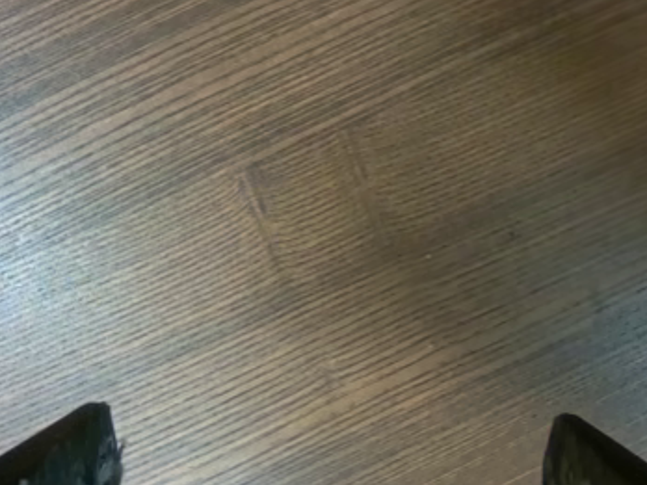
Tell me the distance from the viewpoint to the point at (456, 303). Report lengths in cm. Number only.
21.7
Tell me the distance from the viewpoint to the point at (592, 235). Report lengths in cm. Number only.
21.9
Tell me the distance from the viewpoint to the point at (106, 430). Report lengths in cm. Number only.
9.8
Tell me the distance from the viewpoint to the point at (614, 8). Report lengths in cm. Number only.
20.6
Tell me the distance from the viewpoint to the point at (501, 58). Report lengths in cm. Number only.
20.4
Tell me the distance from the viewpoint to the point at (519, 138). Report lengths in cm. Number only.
20.9
